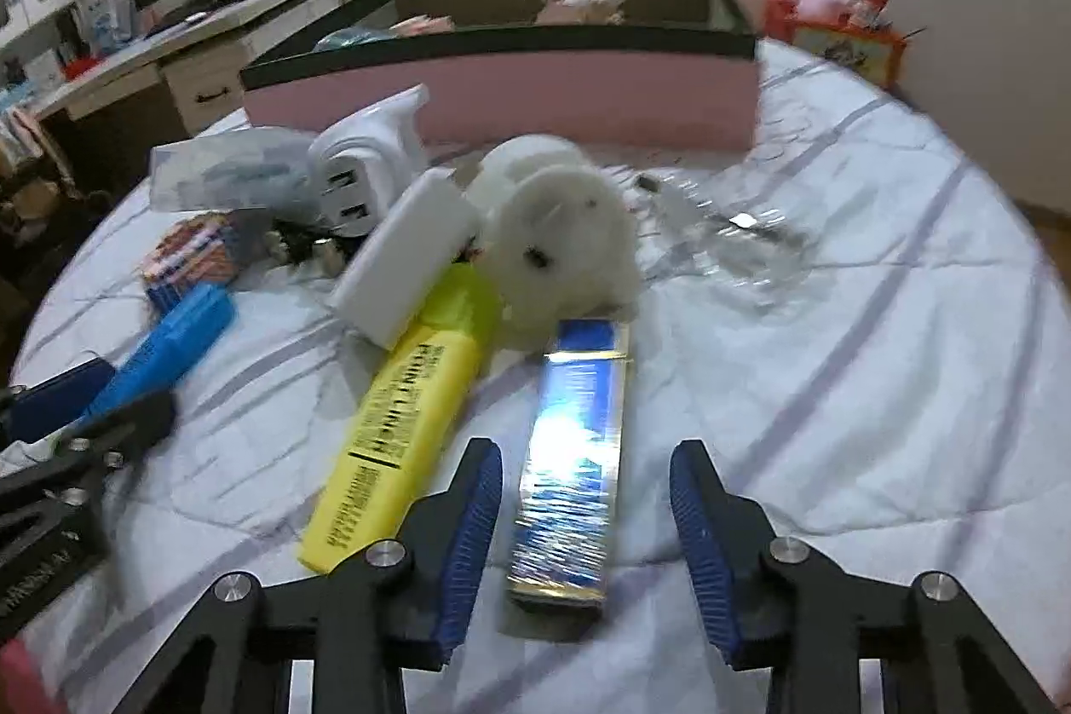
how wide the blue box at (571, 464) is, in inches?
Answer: Looks like 0.8in.
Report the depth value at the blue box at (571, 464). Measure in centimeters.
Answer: It's about 11.1cm away.
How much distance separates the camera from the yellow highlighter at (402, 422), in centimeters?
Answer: Maybe 12.7cm.
